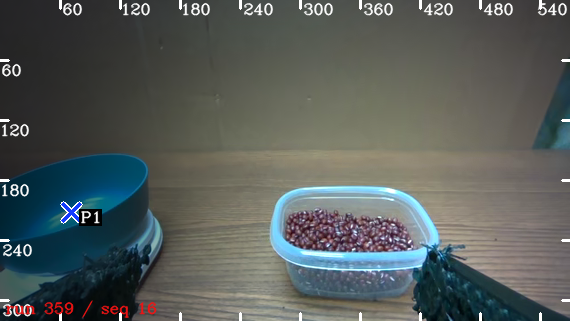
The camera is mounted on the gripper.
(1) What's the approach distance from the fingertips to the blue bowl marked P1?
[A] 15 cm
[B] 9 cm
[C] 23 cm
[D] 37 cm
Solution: C
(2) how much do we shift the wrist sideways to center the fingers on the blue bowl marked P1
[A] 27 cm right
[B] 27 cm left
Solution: B
